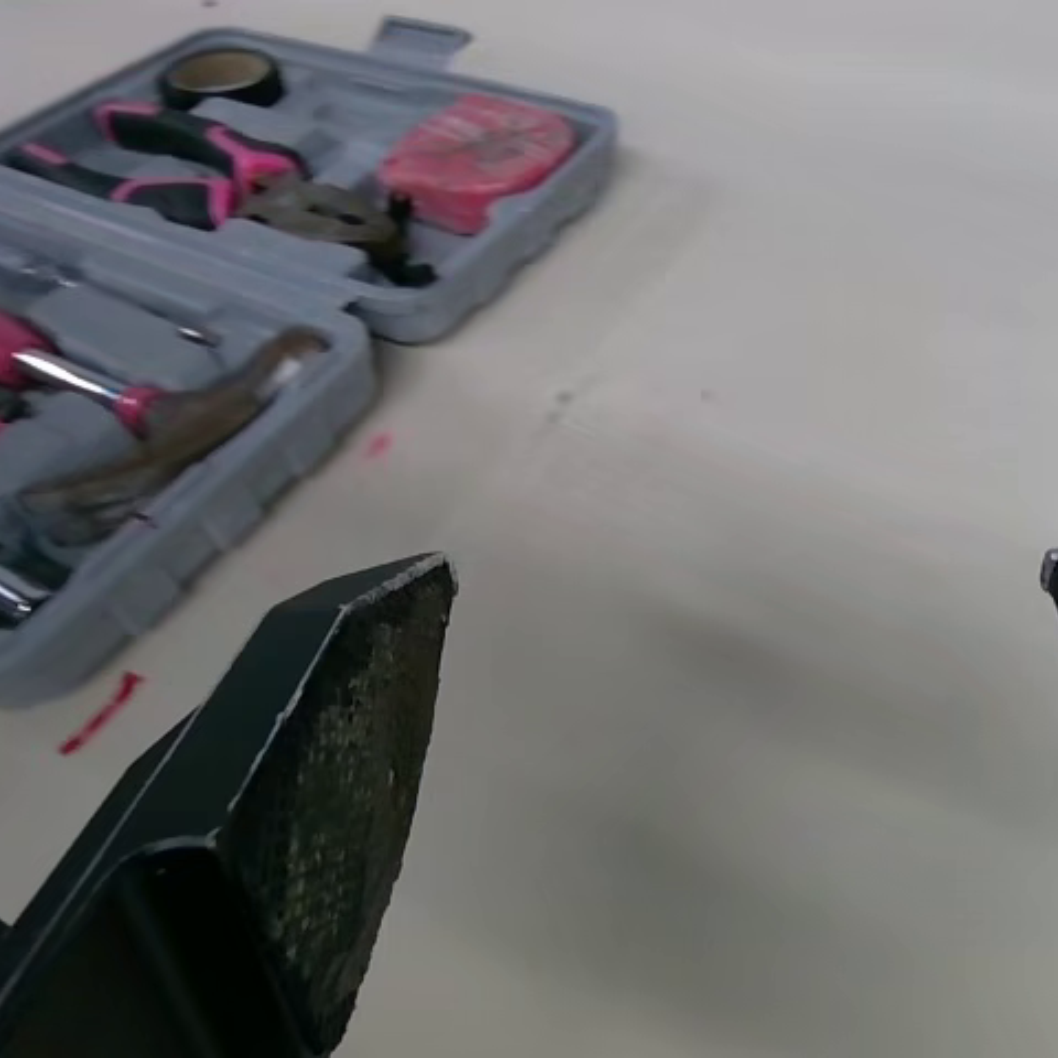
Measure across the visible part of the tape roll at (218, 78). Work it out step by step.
Actual size ~ 4.5 cm
Edges: (159, 80), (280, 76)
Size in pixels = sqrt((280 - 159)**2 + (80 - 76)**2) = 121 px
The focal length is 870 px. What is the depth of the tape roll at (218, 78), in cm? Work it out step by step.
Distance from the camera = focal length * actual size / size in pixels = 870 * 4.5 / 121 = 32.4 cm
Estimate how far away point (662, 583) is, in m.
0.188
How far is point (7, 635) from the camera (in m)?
0.166
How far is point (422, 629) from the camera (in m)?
0.091
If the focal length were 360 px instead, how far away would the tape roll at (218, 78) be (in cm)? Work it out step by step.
Distance from the camera = focal length * actual size / size in pixels = 360 * 4.5 / 121 = 13.4 cm
